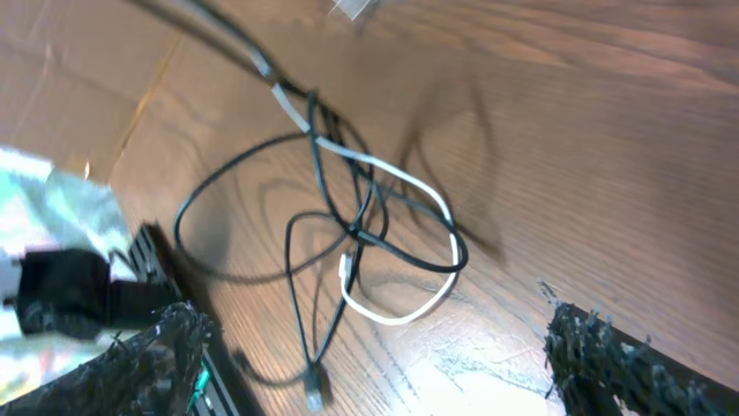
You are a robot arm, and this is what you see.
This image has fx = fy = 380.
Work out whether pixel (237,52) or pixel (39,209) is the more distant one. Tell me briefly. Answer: Pixel (39,209), it's more distant.
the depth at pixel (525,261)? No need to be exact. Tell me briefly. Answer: It's about 25 cm away.
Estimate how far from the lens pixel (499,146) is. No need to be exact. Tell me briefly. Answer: 28 cm, roughly.
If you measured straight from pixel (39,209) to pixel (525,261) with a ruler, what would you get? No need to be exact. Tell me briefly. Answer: I get 102 cm.
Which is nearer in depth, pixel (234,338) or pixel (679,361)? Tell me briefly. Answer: Pixel (679,361) is nearer the lens.
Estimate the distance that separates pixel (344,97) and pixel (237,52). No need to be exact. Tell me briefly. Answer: approx 32 cm
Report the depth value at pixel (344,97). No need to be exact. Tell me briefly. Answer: The camera is 41 cm from pixel (344,97).
